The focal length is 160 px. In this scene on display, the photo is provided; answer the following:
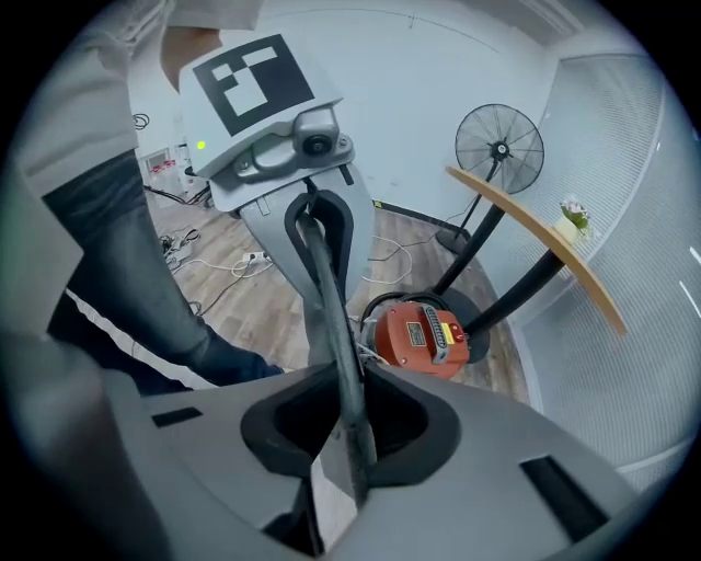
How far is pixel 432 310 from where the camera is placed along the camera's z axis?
0.374 metres

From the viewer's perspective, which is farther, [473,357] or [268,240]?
[473,357]

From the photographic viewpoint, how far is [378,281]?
3.538ft

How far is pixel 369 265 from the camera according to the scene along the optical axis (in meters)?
1.163

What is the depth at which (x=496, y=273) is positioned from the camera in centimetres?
124.7

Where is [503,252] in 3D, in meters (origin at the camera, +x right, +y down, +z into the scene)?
(1.371, -0.265, 1.193)

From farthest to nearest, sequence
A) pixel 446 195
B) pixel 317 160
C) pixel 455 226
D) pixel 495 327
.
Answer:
1. pixel 455 226
2. pixel 446 195
3. pixel 495 327
4. pixel 317 160

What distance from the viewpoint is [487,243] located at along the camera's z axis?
1420 mm

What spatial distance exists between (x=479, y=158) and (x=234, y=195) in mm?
1836

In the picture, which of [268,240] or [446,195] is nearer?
[268,240]

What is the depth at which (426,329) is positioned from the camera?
371 millimetres

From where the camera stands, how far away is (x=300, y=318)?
78.9cm

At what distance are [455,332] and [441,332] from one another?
0.095 metres

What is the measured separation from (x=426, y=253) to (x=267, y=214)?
150.4cm

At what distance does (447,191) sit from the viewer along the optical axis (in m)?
1.566

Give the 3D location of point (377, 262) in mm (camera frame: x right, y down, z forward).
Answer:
(175, -141, 1202)

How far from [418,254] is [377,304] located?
0.717m

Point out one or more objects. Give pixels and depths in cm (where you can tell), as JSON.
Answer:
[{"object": "orange vacuum cleaner", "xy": [422, 339], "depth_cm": 36.2}, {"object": "standing fan", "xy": [498, 147]}, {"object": "curved wooden tabletop", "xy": [544, 238]}]
